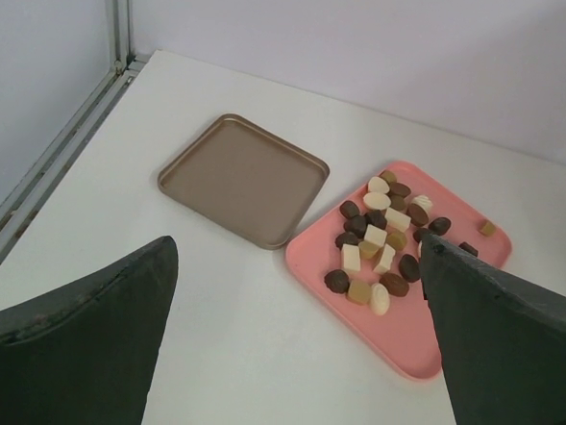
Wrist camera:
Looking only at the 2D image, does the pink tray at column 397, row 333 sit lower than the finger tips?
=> Yes.
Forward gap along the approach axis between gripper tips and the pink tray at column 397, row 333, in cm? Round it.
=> 10 cm or so.
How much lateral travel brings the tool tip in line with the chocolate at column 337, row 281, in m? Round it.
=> For the chocolate at column 337, row 281: 0.04 m right.
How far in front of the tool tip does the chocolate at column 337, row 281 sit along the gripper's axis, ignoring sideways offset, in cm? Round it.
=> 15 cm.
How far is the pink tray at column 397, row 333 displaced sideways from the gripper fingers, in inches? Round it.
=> About 4 in right.
